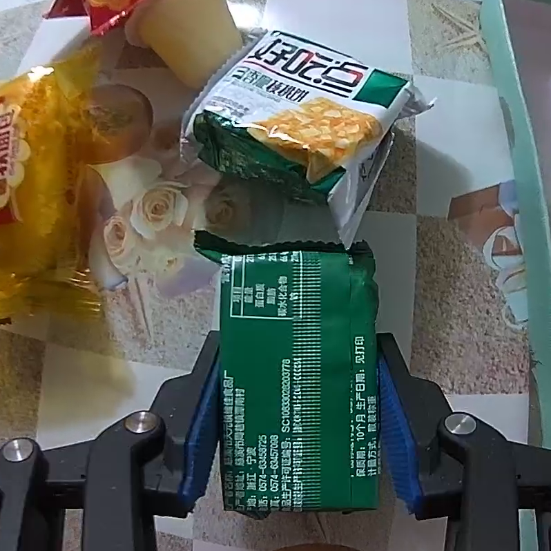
the dark green packet depth estimate: 0.103 m
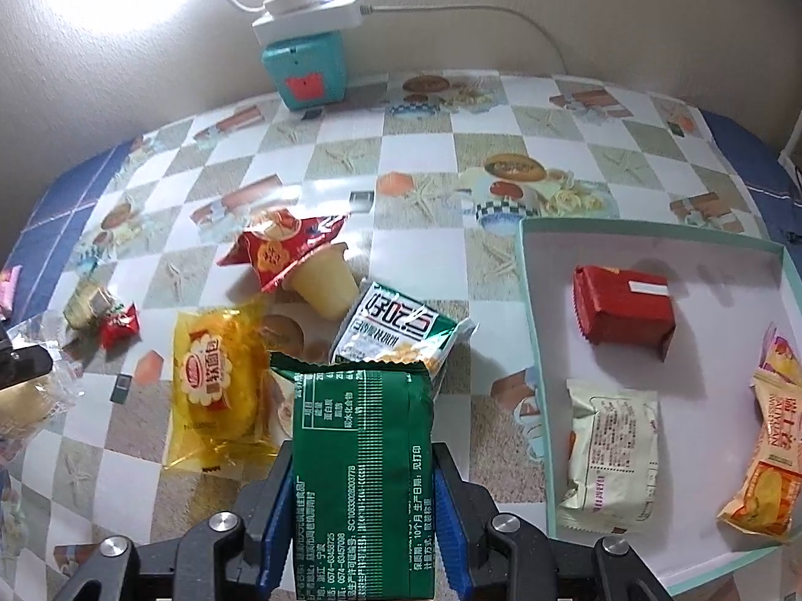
the dark green packet depth estimate: 0.100 m
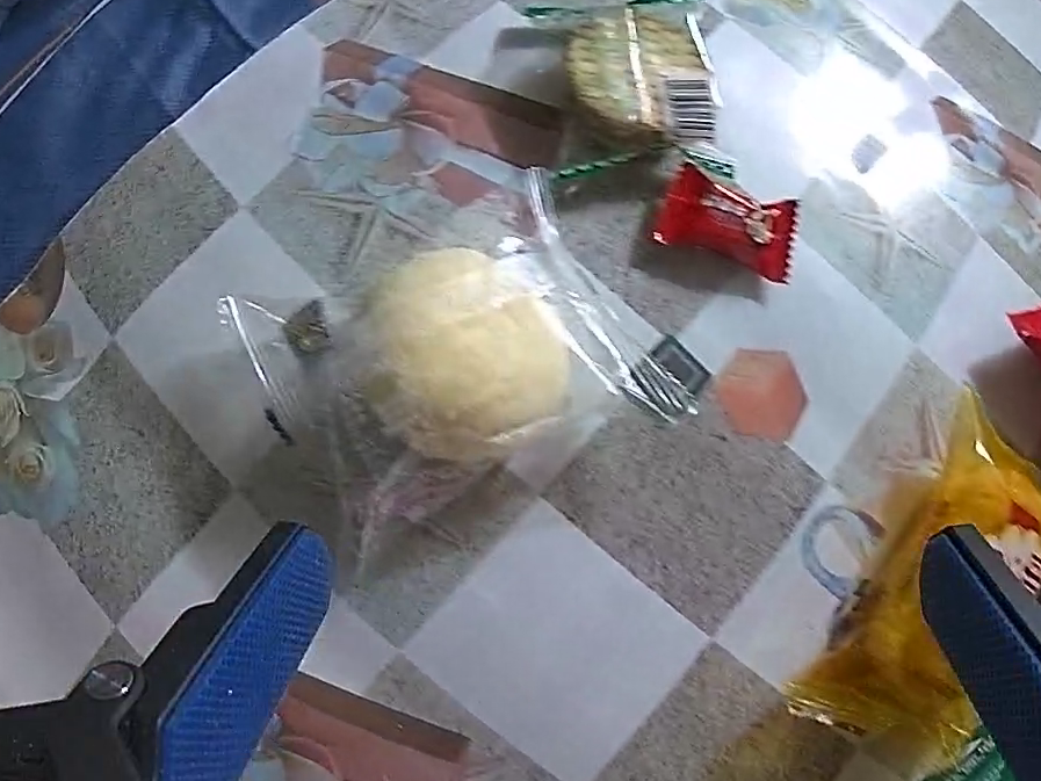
the yellow bun at pixel (471, 349) depth estimate: 0.168 m
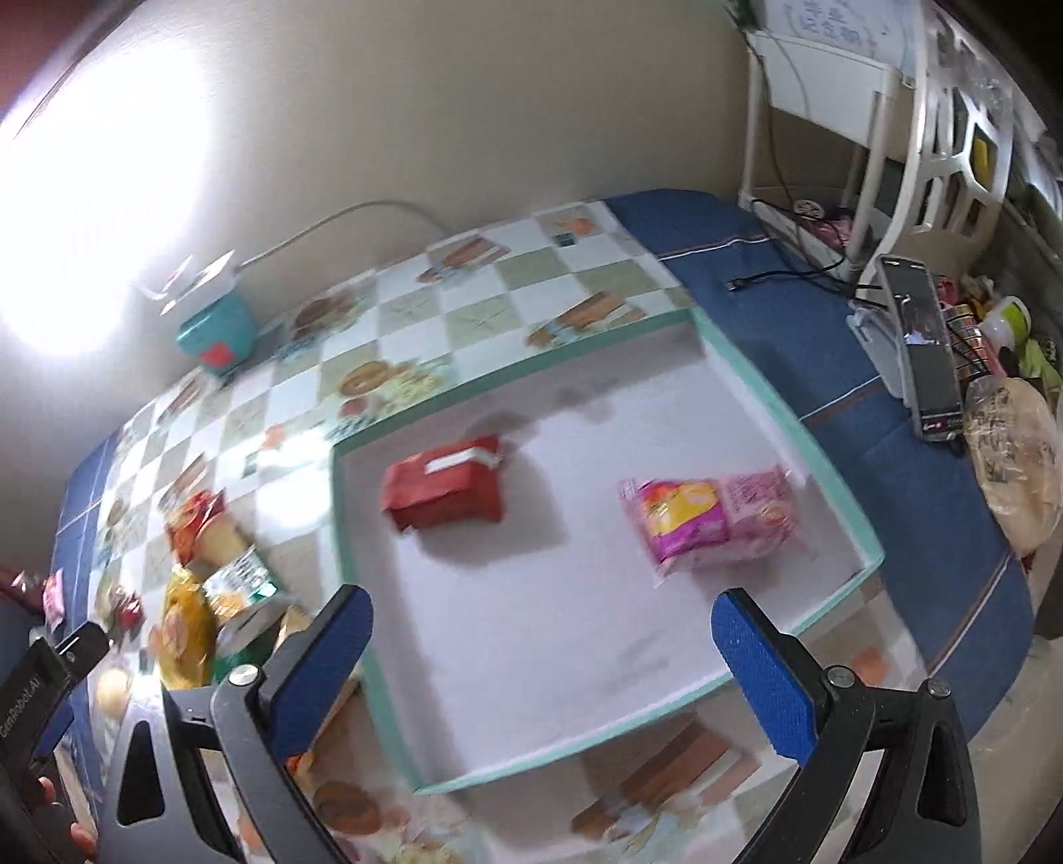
the red box depth estimate: 0.233 m
